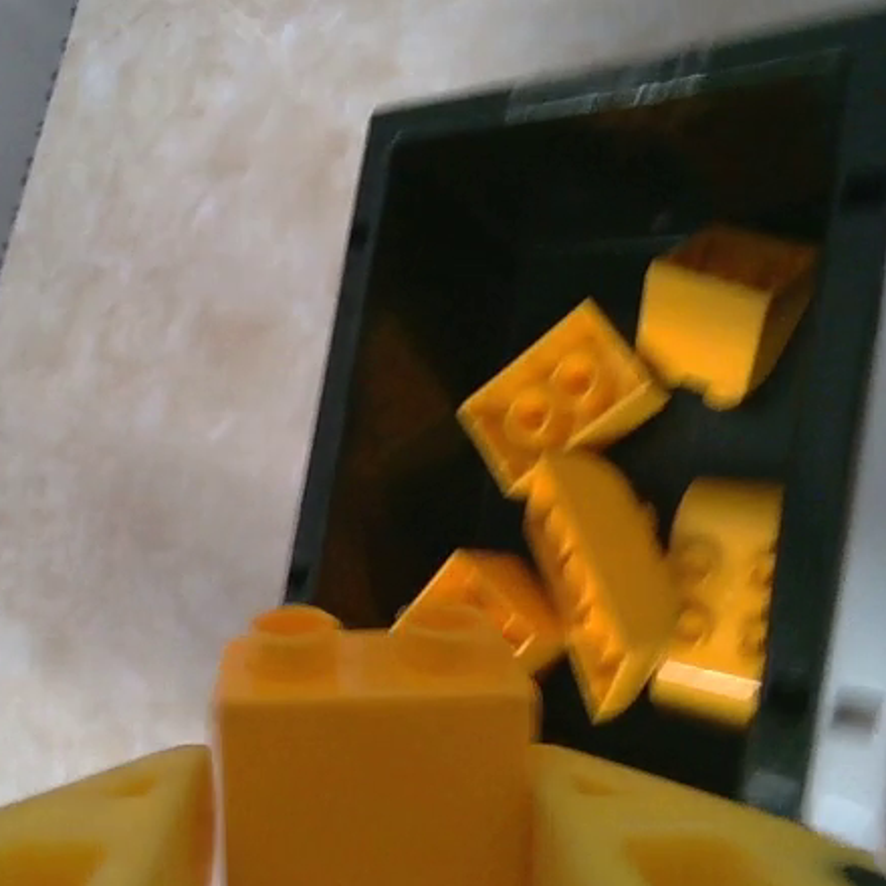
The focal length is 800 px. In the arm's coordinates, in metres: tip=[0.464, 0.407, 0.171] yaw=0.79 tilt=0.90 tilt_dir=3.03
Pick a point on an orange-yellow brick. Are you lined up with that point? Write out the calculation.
Orange-yellow brick: pixel (376, 767)
Spot straight below the gripper: (362, 784)
Offset right in the image ≈ 0.011 m
Offset up in the image ≈ 0.004 m
Image right, in the arm's axes = (cos(yaw), sin(yaw)) = (cos(0.79), sin(0.79)) = (0.704, 0.710)
Image up, in the arm's axes = (-sin(yaw), cos(yaw)) = (-0.710, 0.704)
Move = offset right * image right + offset up * image up = 0.011 * (0.704, 0.710) + 0.004 * (-0.710, 0.704) = (0.005, 0.011) m
Goal = tip + move = (0.464, 0.407) + (0.005, 0.011) = (0.469, 0.418) m
Length of the move = sqrt(0.005^2 + 0.011^2) = 0.012 m
Lined up (within 0.02 m)? 0.012 < 0.02, so yes
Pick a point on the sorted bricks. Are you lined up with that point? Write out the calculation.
Sorted bricks: pixel (560, 406)
Spot straight below the gripper: (362, 784)
Offset right in the image ≈ -0.027 m, ignoring height (the point only appears right of the landing spot because of the viewpoint)
Offset up in the image ≈ 0.084 m
Image right, in the arm's axes = (cos(yaw), sin(yaw)) = (cos(0.79), sin(0.79)) = (0.704, 0.710)
Image up, in the arm's axes = (-sin(yaw), cos(yaw)) = (-0.710, 0.704)
Move = offset right * image right + offset up * image up = -0.027 * (0.704, 0.710) + 0.084 * (-0.710, 0.704) = (-0.079, 0.040) m
Goal = tip + move = (0.464, 0.407) + (-0.079, 0.040) = (0.385, 0.447) m
Length of the move = sqrt((-0.079)^2 + 0.040^2) = 0.089 m
Lined up (within 0.02 m)? 0.089 >= 0.02, so no
